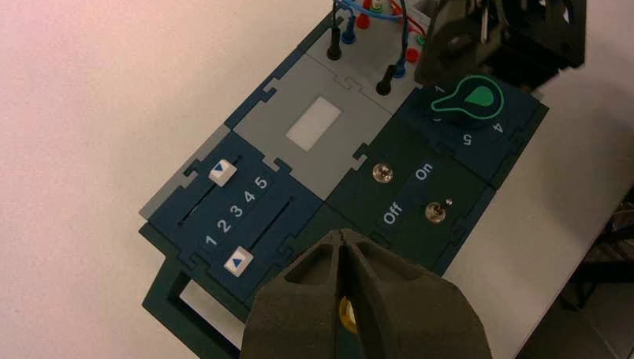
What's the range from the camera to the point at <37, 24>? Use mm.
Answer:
around 414 mm
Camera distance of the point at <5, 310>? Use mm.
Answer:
around 330 mm
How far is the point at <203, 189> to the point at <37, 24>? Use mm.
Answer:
around 342 mm
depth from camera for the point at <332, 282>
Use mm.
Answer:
around 89 mm
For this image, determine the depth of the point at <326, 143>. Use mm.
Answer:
around 293 mm
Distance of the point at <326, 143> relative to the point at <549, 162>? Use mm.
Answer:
around 280 mm
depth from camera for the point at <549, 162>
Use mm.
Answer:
around 392 mm
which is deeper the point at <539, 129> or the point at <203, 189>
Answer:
the point at <539, 129>
